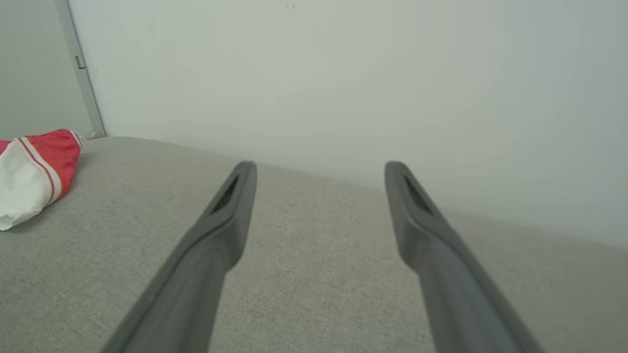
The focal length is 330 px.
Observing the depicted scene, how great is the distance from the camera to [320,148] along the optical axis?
27.06 inches

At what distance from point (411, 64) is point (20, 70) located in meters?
0.917

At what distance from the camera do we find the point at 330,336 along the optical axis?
0.883 ft

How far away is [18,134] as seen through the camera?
781mm

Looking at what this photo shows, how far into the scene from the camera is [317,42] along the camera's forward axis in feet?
1.936

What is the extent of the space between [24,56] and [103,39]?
7.16 inches

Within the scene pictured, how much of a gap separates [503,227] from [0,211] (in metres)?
0.618

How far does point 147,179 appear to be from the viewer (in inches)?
19.05

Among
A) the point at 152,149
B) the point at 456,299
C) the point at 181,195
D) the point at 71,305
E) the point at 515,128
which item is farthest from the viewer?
the point at 152,149

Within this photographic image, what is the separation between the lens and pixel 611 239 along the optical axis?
53.4 centimetres

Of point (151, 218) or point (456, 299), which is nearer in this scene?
point (456, 299)

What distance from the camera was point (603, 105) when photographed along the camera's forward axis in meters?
0.460

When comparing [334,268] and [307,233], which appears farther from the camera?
[307,233]

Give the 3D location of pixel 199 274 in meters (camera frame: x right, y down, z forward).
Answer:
(-0.026, 0.022, 0.074)

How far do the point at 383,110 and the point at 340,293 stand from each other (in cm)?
38.7

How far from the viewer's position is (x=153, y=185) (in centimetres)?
46.9

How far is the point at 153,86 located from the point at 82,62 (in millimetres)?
261

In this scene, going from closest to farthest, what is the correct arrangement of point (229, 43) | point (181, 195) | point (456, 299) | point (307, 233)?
1. point (456, 299)
2. point (307, 233)
3. point (181, 195)
4. point (229, 43)

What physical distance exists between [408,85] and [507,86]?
0.511 ft

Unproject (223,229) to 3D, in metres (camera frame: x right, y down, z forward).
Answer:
(-0.023, 0.013, 0.084)

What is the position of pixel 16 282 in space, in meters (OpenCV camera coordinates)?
(-0.290, 0.104, 0.311)

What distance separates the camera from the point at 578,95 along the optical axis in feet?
1.532

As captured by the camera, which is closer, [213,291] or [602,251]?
[213,291]
